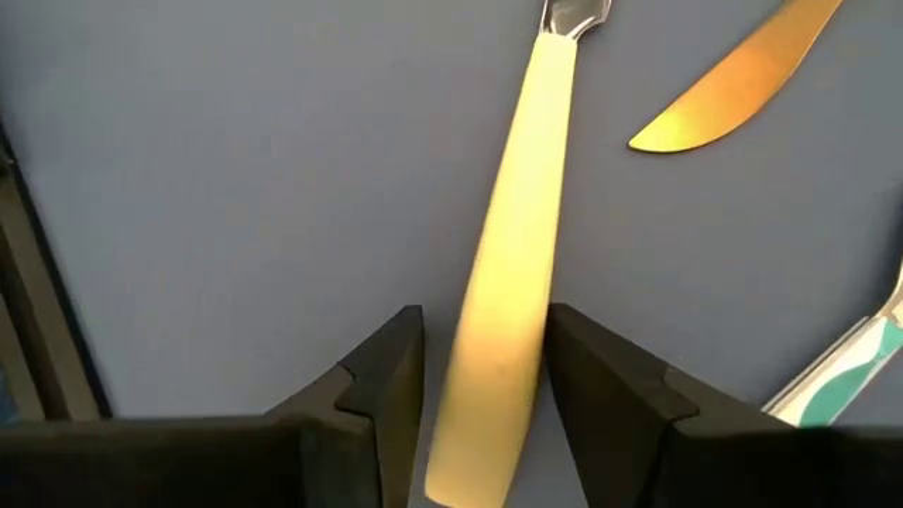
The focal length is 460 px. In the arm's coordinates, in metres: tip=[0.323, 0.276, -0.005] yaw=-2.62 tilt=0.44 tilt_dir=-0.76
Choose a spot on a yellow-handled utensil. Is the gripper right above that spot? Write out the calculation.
Yellow-handled utensil: at (508, 284)
Spot straight below the gripper: (494, 331)
Gap right in the image ≈ 0.004 m
Gap up in the image ≈ 0.011 m
Image right, in the arm's axes = (cos(yaw), sin(yaw)) = (cos(-2.62), sin(-2.62)) = (-0.867, -0.498)
Image up, in the arm's axes = (-sin(yaw), cos(yaw)) = (0.498, -0.867)
Move = gap right * image right + gap up * image up = 0.004 * (-0.867, -0.498) + 0.011 * (0.498, -0.867) = (0.002, -0.012) m
Goal = tip + move = (0.323, 0.276) + (0.002, -0.012) = (0.325, 0.264) m
Distance to move = sqrt(0.002^2 + (-0.012)^2) = 0.012 m
Lined up (within 0.02 m)? 0.012 < 0.02, so yes
